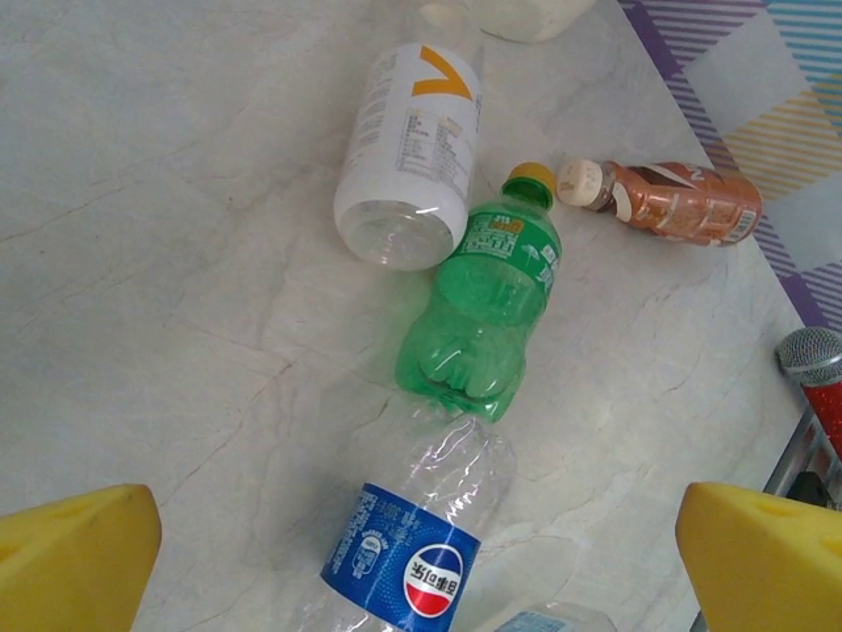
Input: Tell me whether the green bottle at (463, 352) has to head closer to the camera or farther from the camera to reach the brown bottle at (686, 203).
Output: farther
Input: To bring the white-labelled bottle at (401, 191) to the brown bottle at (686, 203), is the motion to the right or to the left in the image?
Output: right
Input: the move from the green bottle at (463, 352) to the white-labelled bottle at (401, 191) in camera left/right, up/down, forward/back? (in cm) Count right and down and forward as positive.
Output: -2.8, -7.1, -1.1
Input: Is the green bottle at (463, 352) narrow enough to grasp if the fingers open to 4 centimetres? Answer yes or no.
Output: no
